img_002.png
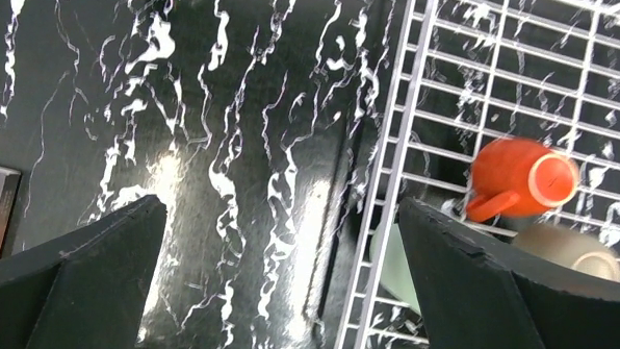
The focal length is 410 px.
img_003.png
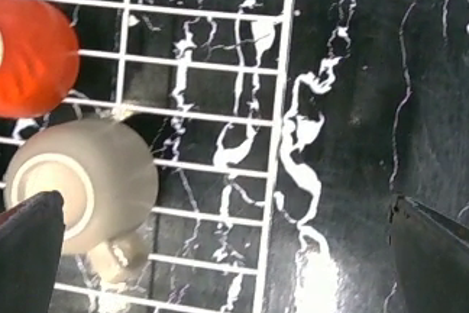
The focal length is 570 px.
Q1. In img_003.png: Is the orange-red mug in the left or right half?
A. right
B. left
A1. B. left

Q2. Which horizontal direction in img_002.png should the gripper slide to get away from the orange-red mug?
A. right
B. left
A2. B. left

